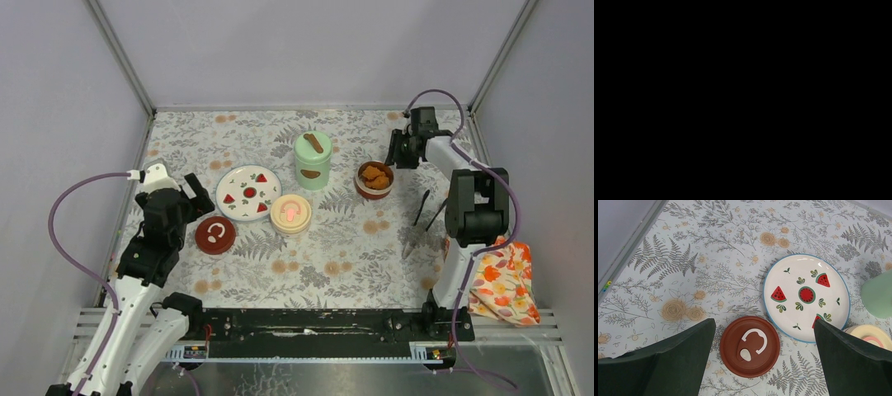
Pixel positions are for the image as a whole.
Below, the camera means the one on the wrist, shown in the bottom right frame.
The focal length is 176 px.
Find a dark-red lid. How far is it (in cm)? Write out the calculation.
Position in the image: (749, 346)
Edge pixels: (749, 316), (749, 378)
Apparent span = 378 - 316 = 62 px
Actual span ≈ 11.2 cm
Distance from the camera = focal length × actual span / apparent span = 176 × 11.2 / 62 = 31.8 cm
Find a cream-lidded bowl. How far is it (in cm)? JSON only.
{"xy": [871, 335], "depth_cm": 33.9}
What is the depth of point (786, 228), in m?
0.45
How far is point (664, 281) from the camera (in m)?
0.35
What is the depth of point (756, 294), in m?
0.38
